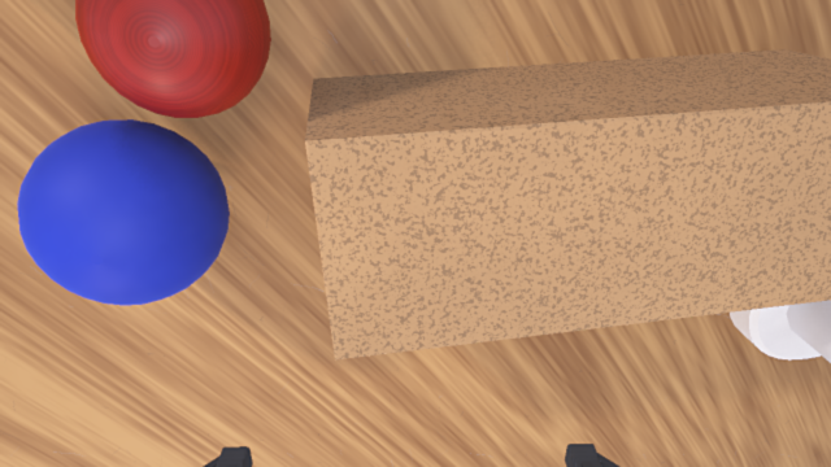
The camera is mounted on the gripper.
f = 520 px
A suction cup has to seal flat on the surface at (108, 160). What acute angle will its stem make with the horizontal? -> 34 degrees.
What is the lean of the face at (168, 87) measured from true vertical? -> 62 degrees.
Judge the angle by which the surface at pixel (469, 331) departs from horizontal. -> 0 degrees.
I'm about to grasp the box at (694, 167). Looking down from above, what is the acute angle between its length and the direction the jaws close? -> 2 degrees.
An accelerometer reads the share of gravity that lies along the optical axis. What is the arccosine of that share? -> 29 degrees.
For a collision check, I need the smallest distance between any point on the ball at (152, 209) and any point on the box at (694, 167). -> 0.04m.
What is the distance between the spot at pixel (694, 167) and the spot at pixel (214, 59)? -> 0.15m.
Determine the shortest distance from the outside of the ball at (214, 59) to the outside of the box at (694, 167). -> 0.02m.
